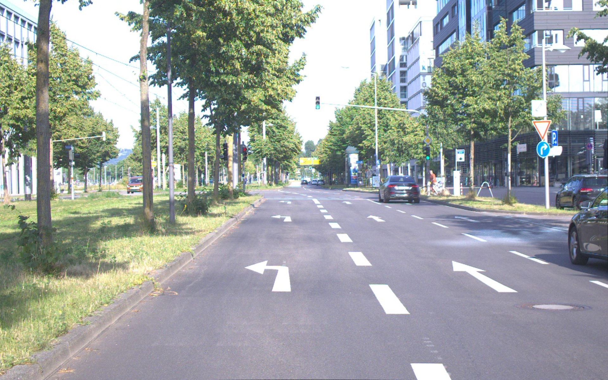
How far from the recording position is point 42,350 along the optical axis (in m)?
8.29

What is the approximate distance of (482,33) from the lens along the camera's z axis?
5262cm

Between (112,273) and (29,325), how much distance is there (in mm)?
4980

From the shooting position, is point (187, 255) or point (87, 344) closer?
point (87, 344)

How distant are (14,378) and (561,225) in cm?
2605

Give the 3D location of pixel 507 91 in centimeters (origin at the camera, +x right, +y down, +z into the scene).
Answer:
(842, -383, 4439)

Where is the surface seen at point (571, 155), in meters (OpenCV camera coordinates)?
(10.03, -1.15, 40.36)

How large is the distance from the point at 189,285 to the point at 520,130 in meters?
31.7

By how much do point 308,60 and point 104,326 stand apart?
1779 inches

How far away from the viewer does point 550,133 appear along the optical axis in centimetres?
4009

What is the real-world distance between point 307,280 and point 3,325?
664 centimetres

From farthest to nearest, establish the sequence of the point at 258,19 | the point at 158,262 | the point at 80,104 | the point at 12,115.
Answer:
the point at 80,104 > the point at 12,115 > the point at 258,19 > the point at 158,262

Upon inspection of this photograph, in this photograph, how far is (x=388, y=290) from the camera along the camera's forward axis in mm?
14082

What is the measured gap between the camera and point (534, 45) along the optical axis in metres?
44.4

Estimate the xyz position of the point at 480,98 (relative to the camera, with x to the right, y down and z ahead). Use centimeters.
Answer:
(723, -352, 4397)

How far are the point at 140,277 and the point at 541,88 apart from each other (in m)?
32.6

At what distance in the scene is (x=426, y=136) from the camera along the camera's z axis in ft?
237

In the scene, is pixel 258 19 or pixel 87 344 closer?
pixel 87 344

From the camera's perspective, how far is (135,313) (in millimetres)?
11584

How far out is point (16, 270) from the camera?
1520 centimetres

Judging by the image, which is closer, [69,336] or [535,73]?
[69,336]

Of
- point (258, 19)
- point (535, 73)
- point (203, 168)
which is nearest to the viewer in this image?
point (258, 19)

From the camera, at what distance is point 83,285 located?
13011mm
